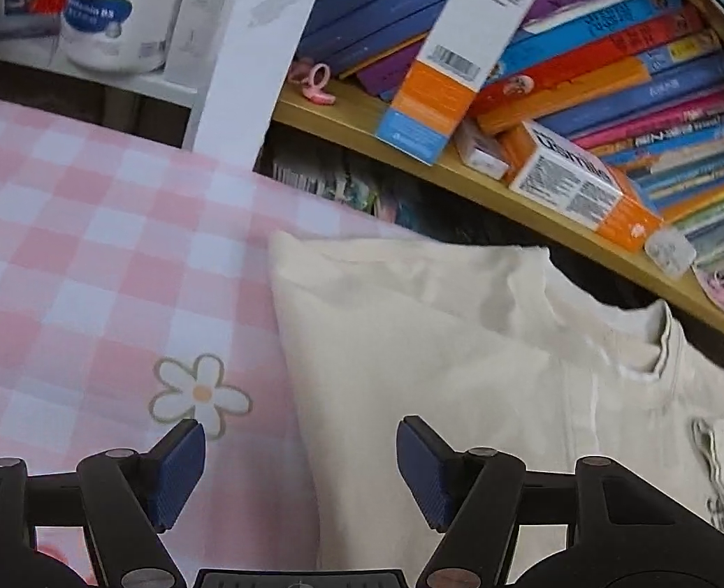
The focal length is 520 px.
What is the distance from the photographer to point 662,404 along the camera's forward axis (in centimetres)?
31.7

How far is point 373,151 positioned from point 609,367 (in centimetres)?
20.3

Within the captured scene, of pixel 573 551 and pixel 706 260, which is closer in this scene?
pixel 573 551

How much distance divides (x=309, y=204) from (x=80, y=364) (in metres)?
0.166

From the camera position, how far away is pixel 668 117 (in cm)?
35.7

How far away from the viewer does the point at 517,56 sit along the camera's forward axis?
1.090 feet

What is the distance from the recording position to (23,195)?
0.210m

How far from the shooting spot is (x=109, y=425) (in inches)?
6.34

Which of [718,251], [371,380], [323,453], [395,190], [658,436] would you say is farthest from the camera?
[718,251]

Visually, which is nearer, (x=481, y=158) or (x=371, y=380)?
(x=371, y=380)

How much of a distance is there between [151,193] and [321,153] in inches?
6.44

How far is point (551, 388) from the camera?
0.903 feet

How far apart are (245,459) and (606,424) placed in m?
0.212

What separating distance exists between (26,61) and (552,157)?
37.3cm

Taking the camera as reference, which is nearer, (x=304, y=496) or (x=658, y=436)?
(x=304, y=496)

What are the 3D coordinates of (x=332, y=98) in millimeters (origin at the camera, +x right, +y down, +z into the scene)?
(-16, -120, 306)

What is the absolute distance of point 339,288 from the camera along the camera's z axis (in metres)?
0.260

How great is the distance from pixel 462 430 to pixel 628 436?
0.129 m

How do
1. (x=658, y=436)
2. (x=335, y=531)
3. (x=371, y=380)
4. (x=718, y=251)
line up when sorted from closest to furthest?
(x=335, y=531)
(x=371, y=380)
(x=658, y=436)
(x=718, y=251)

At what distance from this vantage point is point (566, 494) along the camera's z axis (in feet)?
0.292

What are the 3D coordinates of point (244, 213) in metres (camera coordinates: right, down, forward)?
(-0.062, -0.043, 0.269)

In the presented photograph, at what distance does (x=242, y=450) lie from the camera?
17.9 centimetres

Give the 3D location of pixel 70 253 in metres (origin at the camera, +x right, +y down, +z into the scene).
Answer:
(-0.125, -0.018, 0.202)
